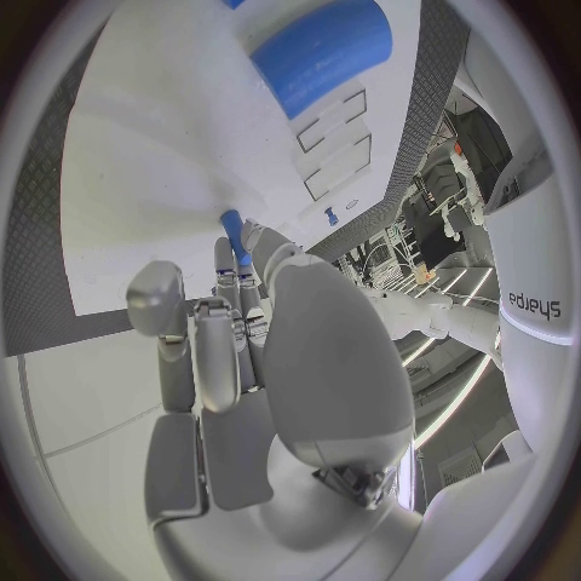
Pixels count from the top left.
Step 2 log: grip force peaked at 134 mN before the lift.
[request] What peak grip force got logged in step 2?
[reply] 134 mN
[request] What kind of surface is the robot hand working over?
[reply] It's working over a smooth white tabletop with a dark grey textured border.
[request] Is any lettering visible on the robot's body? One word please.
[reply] Yes
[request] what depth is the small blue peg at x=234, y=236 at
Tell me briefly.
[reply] Roughly 127mm from the viewpoint.
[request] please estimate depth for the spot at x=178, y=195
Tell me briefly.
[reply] It's roughly 95mm from the lens.
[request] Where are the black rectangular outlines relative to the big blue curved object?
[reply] The black outlines are on the white surface right next to the big blue curved object.
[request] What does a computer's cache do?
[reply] It keeps frequently used data close at hand so it can be accessed faster.
